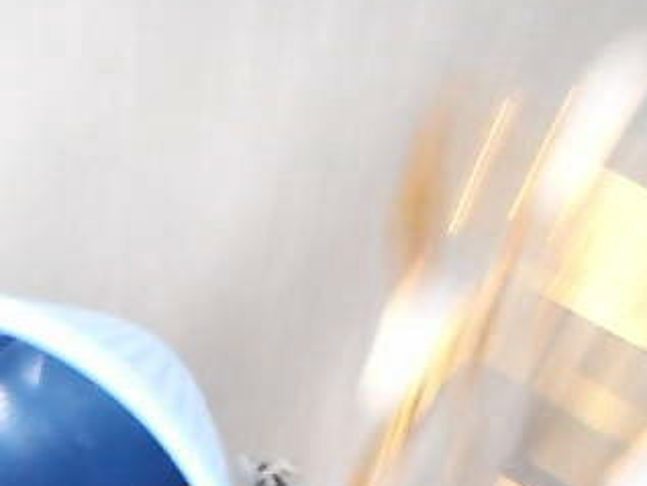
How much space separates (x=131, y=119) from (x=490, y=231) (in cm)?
22.1

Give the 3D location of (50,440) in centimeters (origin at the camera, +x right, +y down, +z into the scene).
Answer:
(-5.9, 4.3, 19.3)

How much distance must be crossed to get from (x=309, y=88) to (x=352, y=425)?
0.713ft

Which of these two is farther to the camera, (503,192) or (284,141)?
(284,141)

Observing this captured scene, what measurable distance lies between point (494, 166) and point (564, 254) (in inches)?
2.58

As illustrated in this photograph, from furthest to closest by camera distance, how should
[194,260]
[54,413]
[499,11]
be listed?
[499,11]
[194,260]
[54,413]

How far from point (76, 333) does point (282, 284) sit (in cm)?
36.1

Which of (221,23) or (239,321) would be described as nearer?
(239,321)

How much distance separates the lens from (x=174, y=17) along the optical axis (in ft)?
1.940

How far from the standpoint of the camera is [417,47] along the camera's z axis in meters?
0.557

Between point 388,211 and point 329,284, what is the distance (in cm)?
5.5

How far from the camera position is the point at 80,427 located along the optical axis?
0.193 metres

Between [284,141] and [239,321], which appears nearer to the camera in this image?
[239,321]

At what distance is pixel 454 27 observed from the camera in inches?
21.93

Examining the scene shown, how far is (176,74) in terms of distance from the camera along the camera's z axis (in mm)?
565

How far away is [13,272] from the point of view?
489 millimetres

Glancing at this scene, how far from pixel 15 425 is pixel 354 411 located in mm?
250

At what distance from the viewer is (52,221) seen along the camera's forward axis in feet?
1.664

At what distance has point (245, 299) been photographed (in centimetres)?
46.7

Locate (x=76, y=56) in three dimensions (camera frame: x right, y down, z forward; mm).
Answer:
(-156, -118, 581)

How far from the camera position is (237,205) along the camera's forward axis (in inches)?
19.81

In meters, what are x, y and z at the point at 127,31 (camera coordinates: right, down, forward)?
(-0.125, -0.134, 0.589)

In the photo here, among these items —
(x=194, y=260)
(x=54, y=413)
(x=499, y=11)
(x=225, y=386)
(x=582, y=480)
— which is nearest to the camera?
(x=54, y=413)
